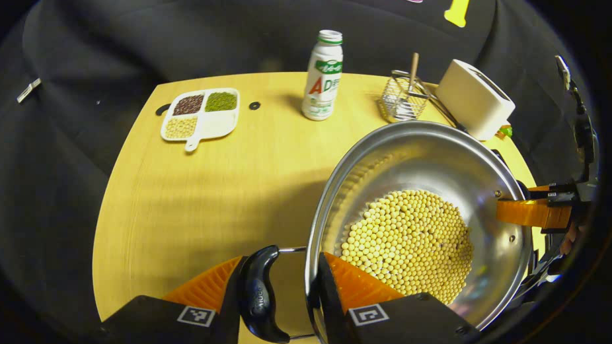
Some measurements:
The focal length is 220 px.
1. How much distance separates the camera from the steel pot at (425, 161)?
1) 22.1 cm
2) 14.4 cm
1
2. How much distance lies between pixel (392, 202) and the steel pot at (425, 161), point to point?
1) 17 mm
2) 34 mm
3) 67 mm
3
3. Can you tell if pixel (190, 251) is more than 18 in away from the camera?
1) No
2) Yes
1
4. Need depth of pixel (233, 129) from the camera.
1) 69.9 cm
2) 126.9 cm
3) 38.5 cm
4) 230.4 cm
3
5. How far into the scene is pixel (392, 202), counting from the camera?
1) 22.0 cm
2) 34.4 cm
1
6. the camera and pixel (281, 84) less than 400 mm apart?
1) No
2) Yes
1
